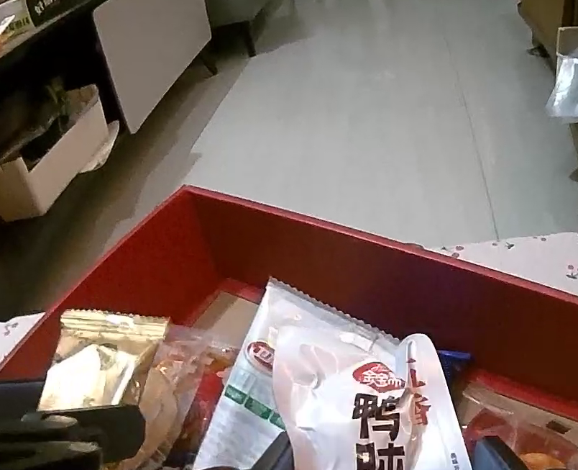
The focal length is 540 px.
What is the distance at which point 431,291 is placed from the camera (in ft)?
0.792

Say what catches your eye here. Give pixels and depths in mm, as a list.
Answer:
- white duck-gizzard pouch (375, 455): 133 mm
- orange-wrapped snack (548, 441): 177 mm

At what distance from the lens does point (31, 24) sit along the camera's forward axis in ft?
2.371

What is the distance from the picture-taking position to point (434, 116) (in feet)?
3.632

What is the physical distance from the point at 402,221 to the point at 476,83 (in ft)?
1.937

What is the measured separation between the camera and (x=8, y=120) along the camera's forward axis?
32.70 inches

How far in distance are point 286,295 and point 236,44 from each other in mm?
1672

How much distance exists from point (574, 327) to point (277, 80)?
51.44 inches

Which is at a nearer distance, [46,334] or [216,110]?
[46,334]

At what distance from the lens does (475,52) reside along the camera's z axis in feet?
4.595

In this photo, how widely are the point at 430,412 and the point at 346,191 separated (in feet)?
2.644

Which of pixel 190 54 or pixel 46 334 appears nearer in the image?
pixel 46 334

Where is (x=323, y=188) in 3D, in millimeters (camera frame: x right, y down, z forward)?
(61, -84, 959)

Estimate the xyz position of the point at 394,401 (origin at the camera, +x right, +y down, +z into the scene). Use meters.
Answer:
(0.029, 0.046, 0.142)

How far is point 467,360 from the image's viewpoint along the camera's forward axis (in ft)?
0.819

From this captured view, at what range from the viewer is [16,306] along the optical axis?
711 mm

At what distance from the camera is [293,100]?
50.85 inches

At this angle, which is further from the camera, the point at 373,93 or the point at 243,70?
the point at 243,70
